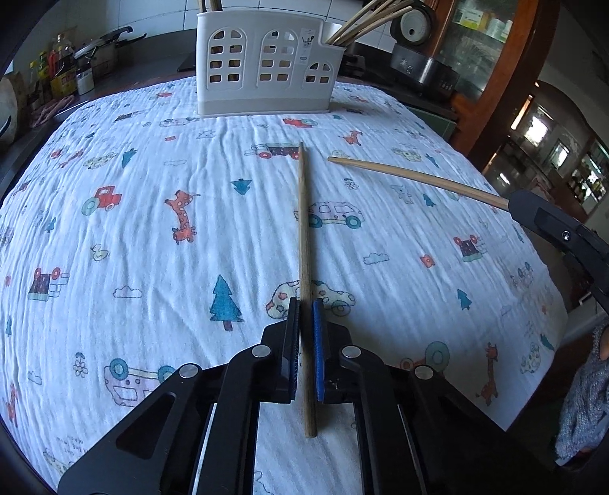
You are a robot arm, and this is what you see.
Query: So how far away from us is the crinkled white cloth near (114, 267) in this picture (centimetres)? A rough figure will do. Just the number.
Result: 12
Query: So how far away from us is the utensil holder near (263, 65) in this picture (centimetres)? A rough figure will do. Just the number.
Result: 22
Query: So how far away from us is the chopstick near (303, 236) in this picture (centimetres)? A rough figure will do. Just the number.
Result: 16
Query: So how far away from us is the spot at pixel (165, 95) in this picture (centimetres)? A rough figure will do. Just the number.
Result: 29
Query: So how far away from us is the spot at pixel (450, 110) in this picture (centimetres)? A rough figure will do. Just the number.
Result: 79
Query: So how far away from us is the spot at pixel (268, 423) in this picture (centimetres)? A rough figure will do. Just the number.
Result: 9
